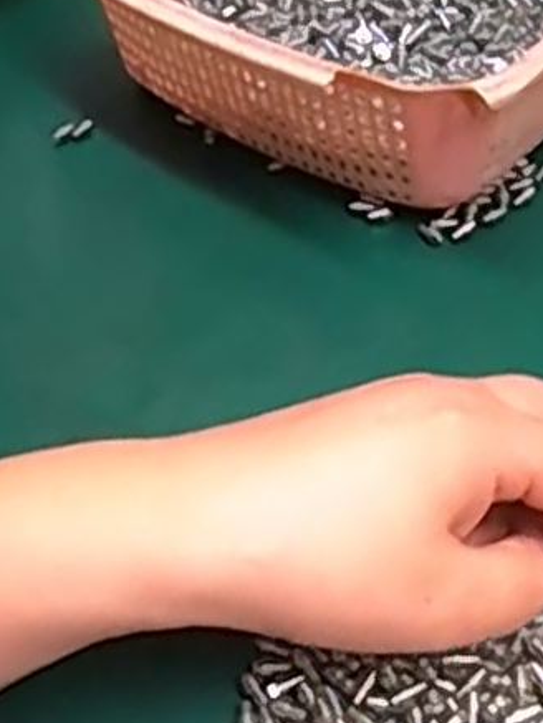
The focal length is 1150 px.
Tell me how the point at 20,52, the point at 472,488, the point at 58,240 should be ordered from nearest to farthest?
the point at 472,488 < the point at 20,52 < the point at 58,240

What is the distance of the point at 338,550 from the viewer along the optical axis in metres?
0.262

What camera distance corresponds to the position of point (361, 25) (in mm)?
451

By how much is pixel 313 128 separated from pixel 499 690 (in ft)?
0.674

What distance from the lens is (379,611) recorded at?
264 millimetres

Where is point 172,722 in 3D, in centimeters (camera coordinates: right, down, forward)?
(-2.5, 9.2, 30.1)

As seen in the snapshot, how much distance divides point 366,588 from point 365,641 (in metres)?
0.014

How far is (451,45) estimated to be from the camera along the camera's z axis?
1.471 ft

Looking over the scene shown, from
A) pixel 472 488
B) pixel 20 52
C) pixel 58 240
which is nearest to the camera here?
pixel 472 488

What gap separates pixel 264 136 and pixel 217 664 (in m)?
0.206

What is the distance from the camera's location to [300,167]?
430 millimetres

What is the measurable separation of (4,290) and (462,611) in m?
0.433

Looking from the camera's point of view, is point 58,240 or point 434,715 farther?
point 58,240

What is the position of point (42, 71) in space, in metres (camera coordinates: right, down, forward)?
(-0.106, -0.135, 0.543)

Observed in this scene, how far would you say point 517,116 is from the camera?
39.2 cm

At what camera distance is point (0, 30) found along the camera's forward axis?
0.539 metres

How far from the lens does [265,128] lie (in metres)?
0.424

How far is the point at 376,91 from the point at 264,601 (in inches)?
7.13

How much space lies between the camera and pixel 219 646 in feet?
1.021

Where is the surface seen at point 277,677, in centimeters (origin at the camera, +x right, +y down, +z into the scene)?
(0.2, 8.2, 30.3)

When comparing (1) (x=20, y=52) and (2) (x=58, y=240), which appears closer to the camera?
(1) (x=20, y=52)

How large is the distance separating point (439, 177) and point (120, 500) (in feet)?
0.638
